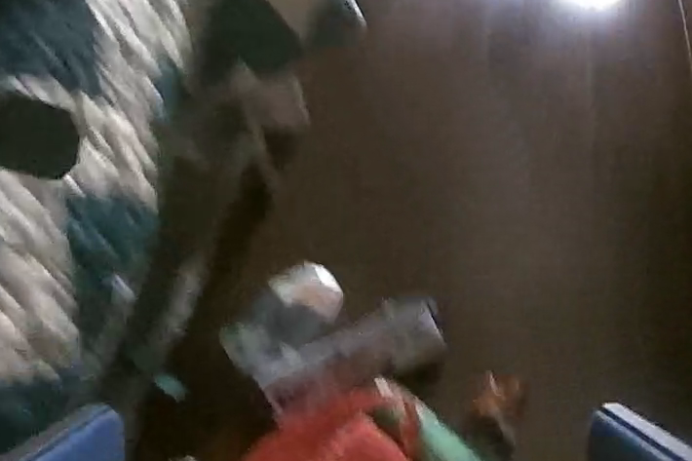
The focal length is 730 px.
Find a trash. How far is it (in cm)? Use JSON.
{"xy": [295, 311], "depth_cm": 68.0}
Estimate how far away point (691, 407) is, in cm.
60.8
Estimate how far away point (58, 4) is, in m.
0.43
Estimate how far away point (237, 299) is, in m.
0.74
